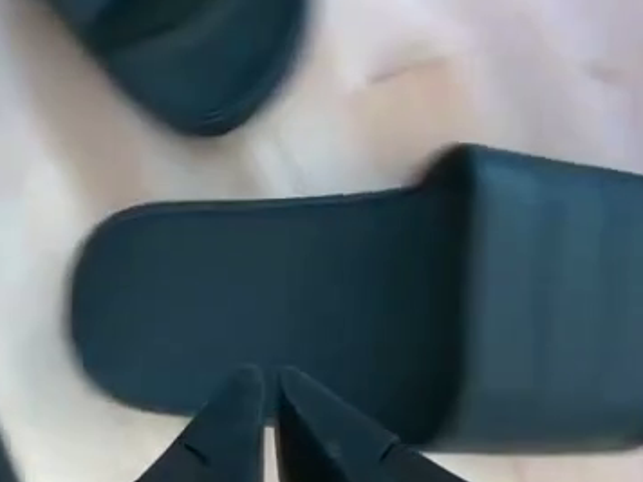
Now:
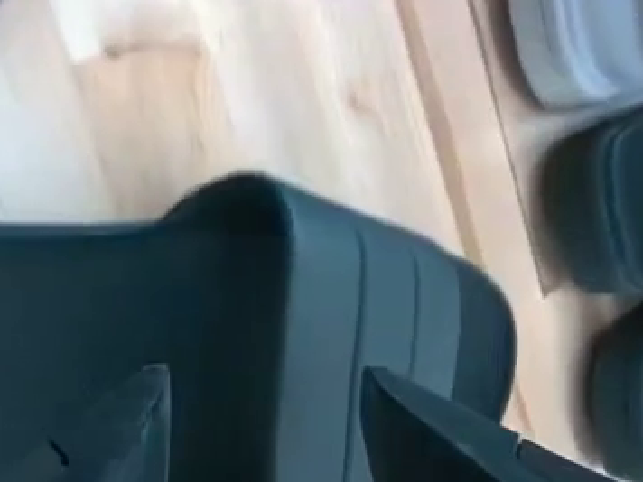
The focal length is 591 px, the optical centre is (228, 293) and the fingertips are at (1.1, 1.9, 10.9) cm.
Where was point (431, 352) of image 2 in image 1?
[627, 266]
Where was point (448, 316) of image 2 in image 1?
out of view
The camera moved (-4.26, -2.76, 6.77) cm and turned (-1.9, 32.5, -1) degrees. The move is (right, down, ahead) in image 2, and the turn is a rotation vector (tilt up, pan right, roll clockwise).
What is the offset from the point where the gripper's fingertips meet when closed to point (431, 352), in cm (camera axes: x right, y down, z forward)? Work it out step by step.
Match in image 1: (627, 266)
Lens distortion: small
Corrected for the turn = (627, 266) rotated by (1.9, -32.5, 1) degrees = (244, 255)
Shift in x = 244 - 431 = -187 px
Pixels from centre = 244 - 228 = 16 px
Depth = (focal length × move right - pixels from centre × move ahead) / shift = (591 × (-4.26) - 16 × 6.77) / (-187) = (-2517.66 - 108.32) / (-187) = -2625.98 / (-187) = 14.0 cm
Right of the camera = (x - centre x) × depth / focal length = (431 - 228) × 14.0 / 591 = 4.8 cm
Down from the camera = (y - centre y) × depth / focal length = (352 - 293) × 14.0 / 591 = 1.4 cm
Offset = (right, down, depth) - fingertips = (4.8, 1.4, 14.0) - (1.1, 1.9, 10.9) = (3.7, -0.5, 3.1) cm
Would the fingertips close on that exact spot? no
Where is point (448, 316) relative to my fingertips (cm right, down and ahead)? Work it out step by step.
Match in image 1: out of view, so can't triangulate
Depth by eye ≈ 15.1 cm
Right of the camera = (x - centre x) × depth / focal length = (448 - 228) × 15.1 / 591 = 5.6 cm
Down from the camera = (y - centre y) × depth / focal length = (316 - 293) × 15.1 / 591 = 0.6 cm
Offset = (right, down, depth) - fingertips = (5.6, 0.6, 15.1) - (1.1, 1.9, 10.9) = (4.5, -1.3, 4.2) cm
Would the fingertips close on that exact spot? no
